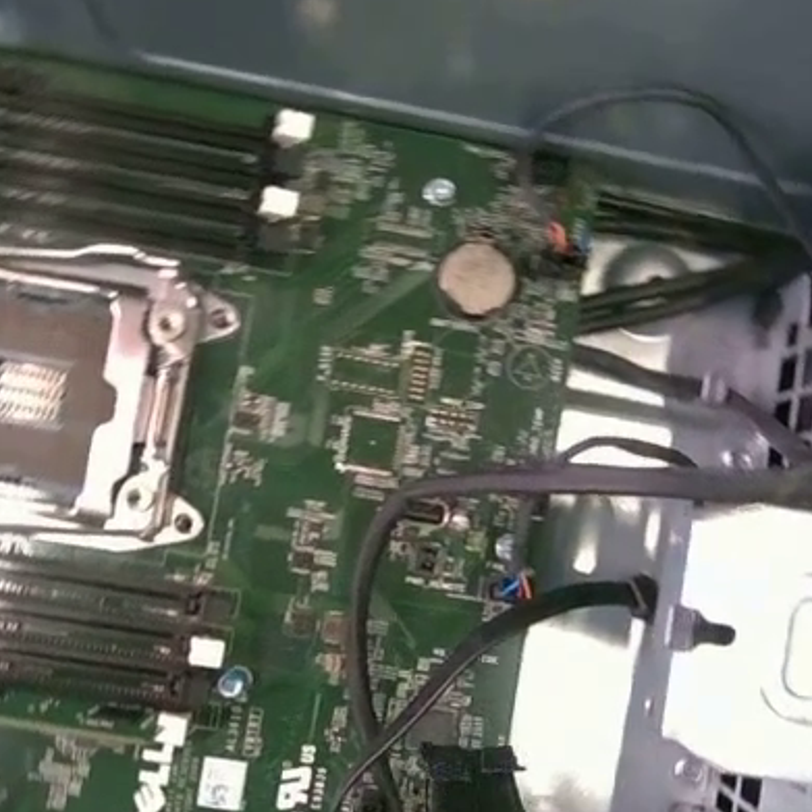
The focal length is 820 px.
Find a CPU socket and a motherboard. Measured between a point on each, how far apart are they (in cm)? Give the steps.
CPU socket: at (23, 370), depth ≈ 21.5 cm
Motherboard: at (121, 337), depth ≈ 21.5 cm
Offset across the image ≈ 2.7 cm
Depth offset = 21.5 - 21.5 = 0.0 cm
Straight-line distance = √(offset across the image² + depth offset²) = √(2.7² + 0.0²) = 2.7 cm
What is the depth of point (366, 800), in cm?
21.5
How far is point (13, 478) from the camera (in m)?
0.21
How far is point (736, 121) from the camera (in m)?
0.20
